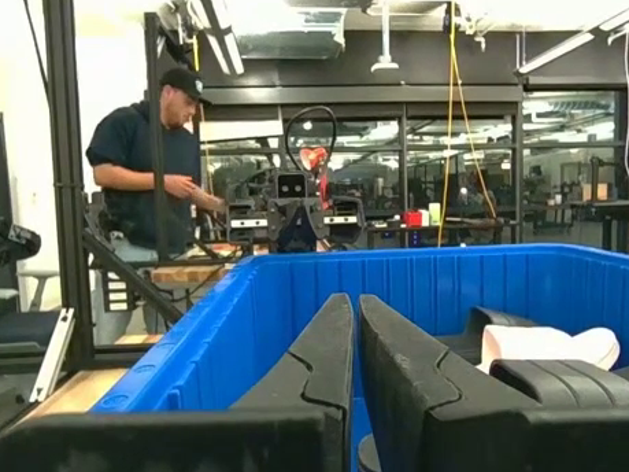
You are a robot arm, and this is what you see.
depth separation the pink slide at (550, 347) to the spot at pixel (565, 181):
5.18 m.
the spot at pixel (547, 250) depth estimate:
0.60 m.
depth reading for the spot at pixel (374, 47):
5.87 m.
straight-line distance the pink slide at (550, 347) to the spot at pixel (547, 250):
0.22 m.
